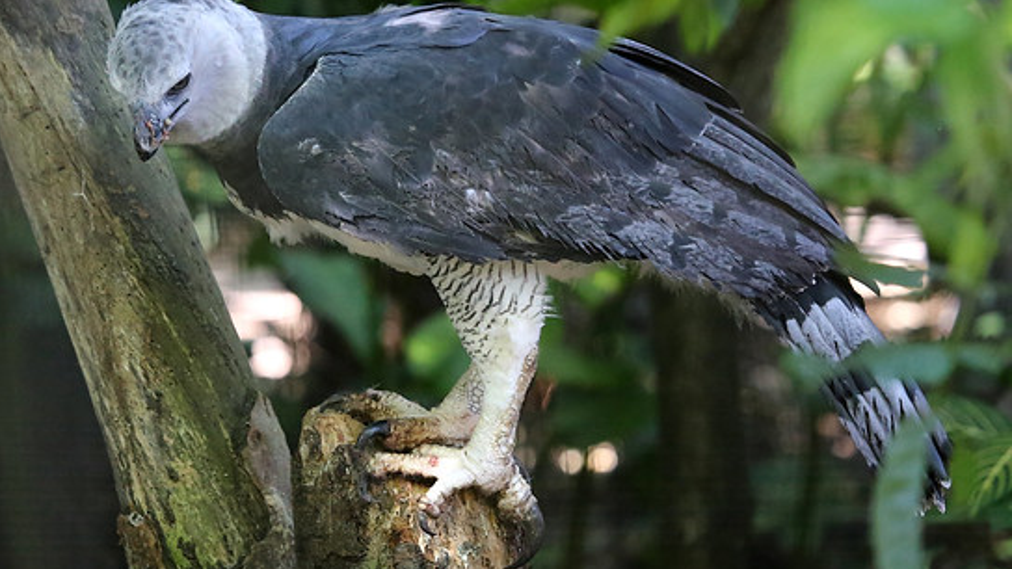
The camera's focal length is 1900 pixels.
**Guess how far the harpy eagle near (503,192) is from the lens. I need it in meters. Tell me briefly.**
The depth of the harpy eagle near (503,192) is 1.908 meters.

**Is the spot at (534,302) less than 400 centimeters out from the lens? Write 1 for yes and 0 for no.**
1

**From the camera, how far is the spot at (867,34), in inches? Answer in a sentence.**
From the lens, the spot at (867,34) is about 37.0 inches away.

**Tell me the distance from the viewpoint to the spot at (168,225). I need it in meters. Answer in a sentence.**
Measured from the camera, the spot at (168,225) is 1.949 meters away.

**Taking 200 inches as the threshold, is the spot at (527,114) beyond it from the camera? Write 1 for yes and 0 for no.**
0

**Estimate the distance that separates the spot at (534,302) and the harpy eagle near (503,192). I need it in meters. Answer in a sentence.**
Taking depth into account, the spot at (534,302) and the harpy eagle near (503,192) are 0.141 meters apart.

